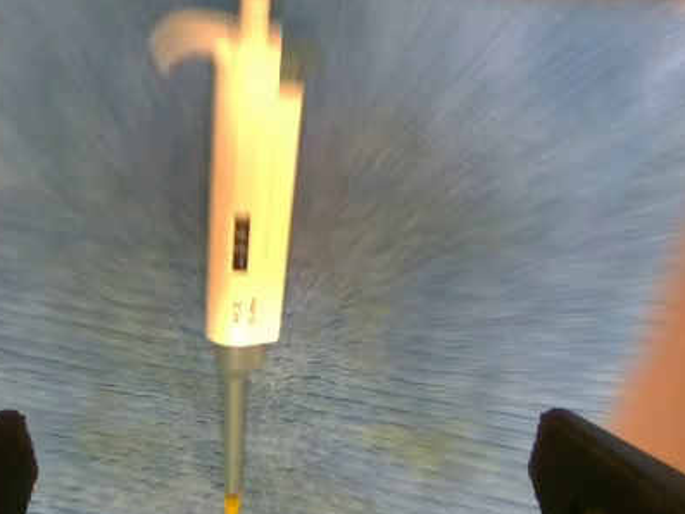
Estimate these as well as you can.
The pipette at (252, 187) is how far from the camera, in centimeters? The pipette at (252, 187) sits about 22.4 centimeters away.
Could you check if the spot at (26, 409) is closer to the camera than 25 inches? Yes
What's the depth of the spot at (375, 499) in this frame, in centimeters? About 28.2 centimeters.
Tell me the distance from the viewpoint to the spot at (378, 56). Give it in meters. Around 0.231 meters.
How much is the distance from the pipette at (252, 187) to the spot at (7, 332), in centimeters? 15.0 centimeters or so.
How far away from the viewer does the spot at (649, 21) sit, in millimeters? Maybe 226 millimeters.
